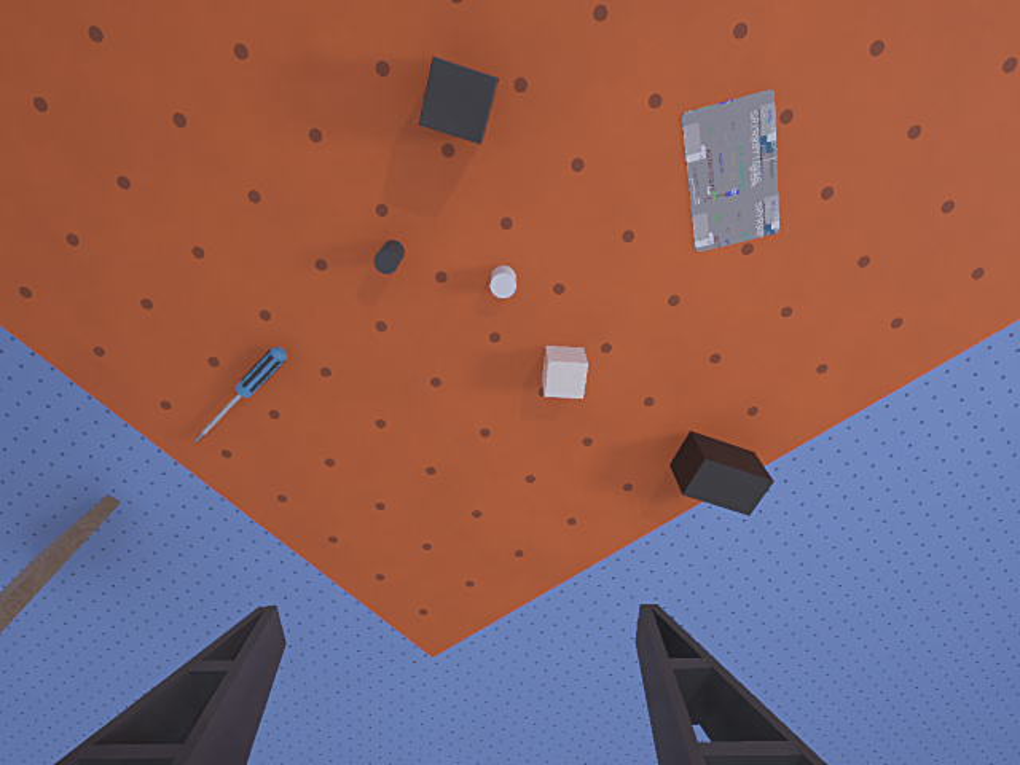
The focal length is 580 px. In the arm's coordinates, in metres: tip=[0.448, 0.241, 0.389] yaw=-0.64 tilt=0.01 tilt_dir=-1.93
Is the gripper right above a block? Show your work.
Block: at (458, 101)
Going straight down, the gripper lands at: (492, 242)
Error right in the image ~ -0.016 m
Error up in the image ~ 0.084 m
Image right, in the arm's axes = (cos(yaw), sin(yaw)) = (cos(-0.64), sin(-0.64)) = (0.802, -0.597)
Image up, in the arm's axes = (-sin(yaw), cos(yaw)) = (0.597, 0.802)
Move = error right * image right + error up * image up = -0.016 * (0.802, -0.597) + 0.084 * (0.597, 0.802) = (0.037, 0.077) m
Goal = tip + move = (0.448, 0.241) + (0.037, 0.077) = (0.485, 0.318) m
Length of the move = sqrt(0.037**2 + 0.077**2) = 0.085 m
Lined up (within 0.02 m)? 0.085 >= 0.02, so no
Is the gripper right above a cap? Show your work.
Cap: at (502, 281)
Going straight down, the gripper lands at: (492, 242)
Error right in the image ~ 0.006 m
Error up in the image ~ -0.020 m
Image right, in the arm's axes = (cos(yaw), sin(yaw)) = (cos(-0.64), sin(-0.64)) = (0.802, -0.597)
Image up, in the arm's axes = (-sin(yaw), cos(yaw)) = (0.597, 0.802)
Move = error right * image right + error up * image up = 0.006 * (0.802, -0.597) + (-0.020) * (0.597, 0.802) = (-0.007, -0.020) m
Goal = tip + move = (0.448, 0.241) + (-0.007, -0.020) = (0.441, 0.221) m
Length of the move = sqrt((-0.007)**2 + (-0.020)**2) = 0.021 m
Lined up (within 0.02 m)? 0.021 >= 0.02, so no
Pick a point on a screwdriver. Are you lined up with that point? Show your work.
Screwdriver: at (252, 381)
Going straight down, the gripper lands at: (492, 242)
Error right in the image ~ -0.172 m
Error up in the image ~ -0.094 m
Image right, in the arm's axes = (cos(yaw), sin(yaw)) = (cos(-0.64), sin(-0.64)) = (0.802, -0.597)
Image up, in the arm's axes = (-sin(yaw), cos(yaw)) = (0.597, 0.802)
Move = error right * image right + error up * image up = -0.172 * (0.802, -0.597) + (-0.094) * (0.597, 0.802) = (-0.194, 0.027) m
Goal = tip + move = (0.448, 0.241) + (-0.194, 0.027) = (0.254, 0.268) m
Length of the move = sqrt((-0.194)**2 + 0.027**2) = 0.196 m
Lined up (within 0.02 m)? 0.196 >= 0.02, so no
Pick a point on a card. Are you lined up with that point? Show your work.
Card: at (732, 171)
Going straight down, the gripper lands at: (492, 242)
Error right in the image ~ 0.149 m
Error up in the image ~ 0.044 m
Image right, in the arm's axes = (cos(yaw), sin(yaw)) = (cos(-0.64), sin(-0.64)) = (0.802, -0.597)
Image up, in the arm's axes = (-sin(yaw), cos(yaw)) = (0.597, 0.802)
Move = error right * image right + error up * image up = 0.149 * (0.802, -0.597) + 0.044 * (0.597, 0.802) = (0.146, -0.054) m
Goal = tip + move = (0.448, 0.241) + (0.146, -0.054) = (0.594, 0.187) m
Length of the move = sqrt(0.146**2 + (-0.054)**2) = 0.156 m
Lined up (within 0.02 m)? 0.156 >= 0.02, so no
